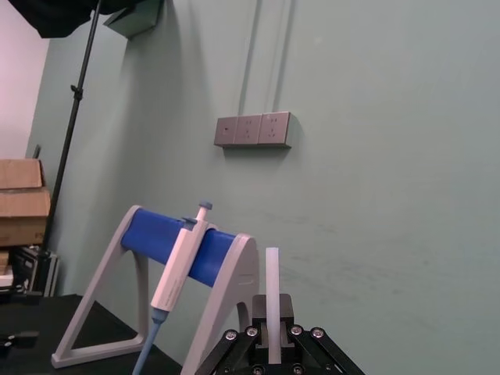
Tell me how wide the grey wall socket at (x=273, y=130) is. Just about 0.094 m.
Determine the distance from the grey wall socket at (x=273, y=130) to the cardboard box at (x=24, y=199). Estimated: 1.490 m.
